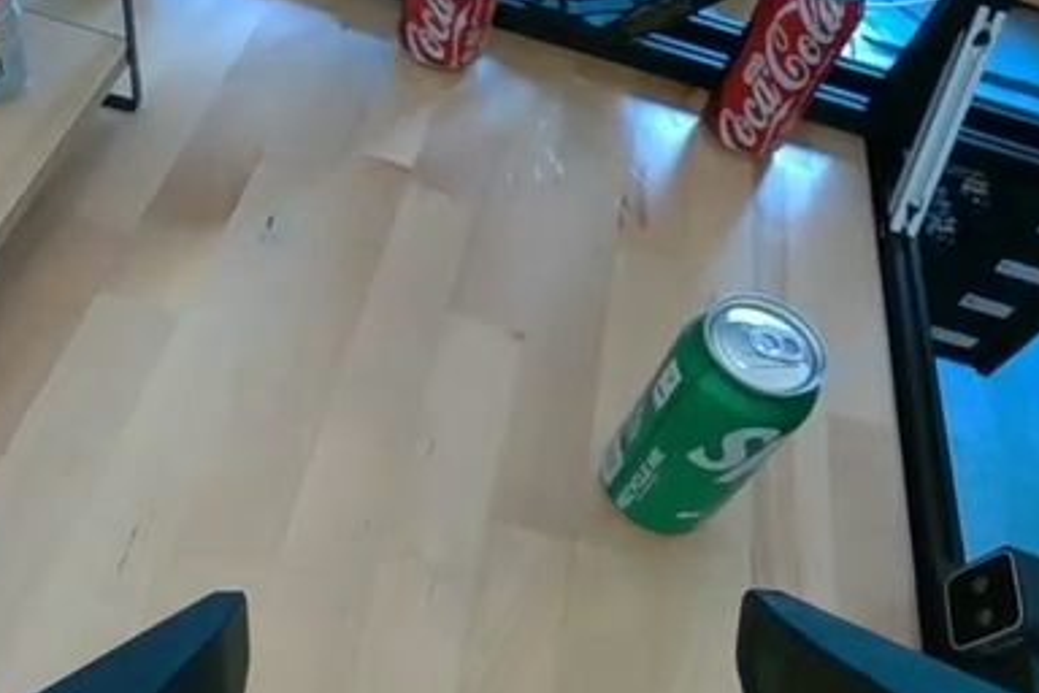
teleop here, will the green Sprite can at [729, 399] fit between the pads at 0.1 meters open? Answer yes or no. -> yes
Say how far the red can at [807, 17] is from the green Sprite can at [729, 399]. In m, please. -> around 0.352 meters
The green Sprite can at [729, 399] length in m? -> around 0.126 meters
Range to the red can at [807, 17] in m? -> around 0.560 meters
